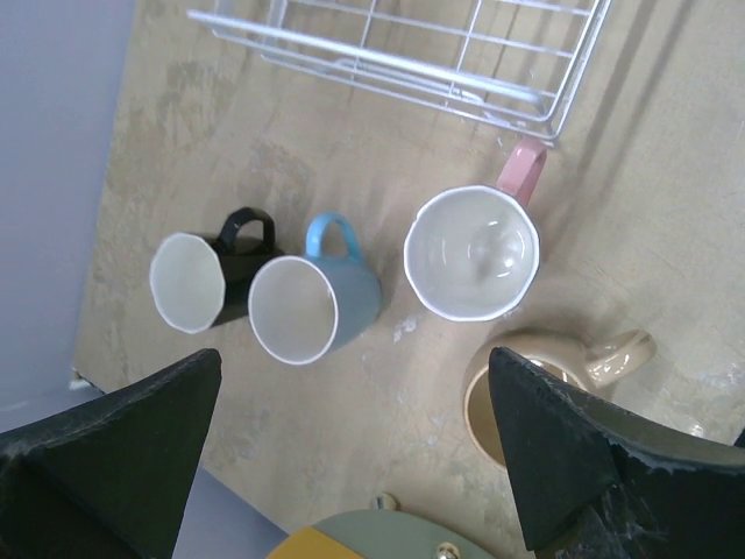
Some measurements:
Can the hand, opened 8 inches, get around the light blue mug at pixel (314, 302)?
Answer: Yes
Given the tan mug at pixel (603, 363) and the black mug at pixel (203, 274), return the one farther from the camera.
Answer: black mug
